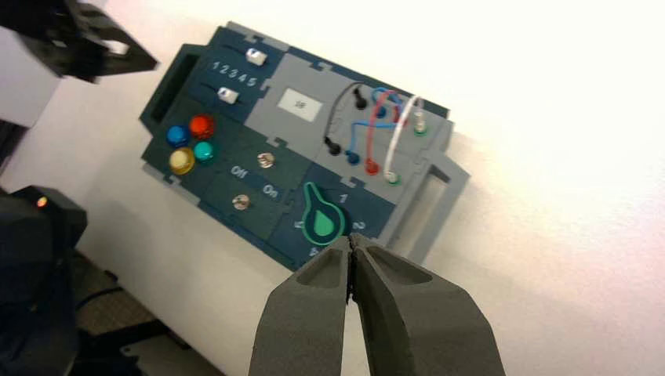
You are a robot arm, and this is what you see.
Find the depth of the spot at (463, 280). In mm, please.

Around 377 millimetres

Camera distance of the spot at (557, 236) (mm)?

Around 363 millimetres

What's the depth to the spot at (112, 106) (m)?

Around 0.563 metres

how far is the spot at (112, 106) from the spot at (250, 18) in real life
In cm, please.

Around 27.9 centimetres

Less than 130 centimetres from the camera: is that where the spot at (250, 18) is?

Yes

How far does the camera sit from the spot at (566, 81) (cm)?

Around 39.4 centimetres

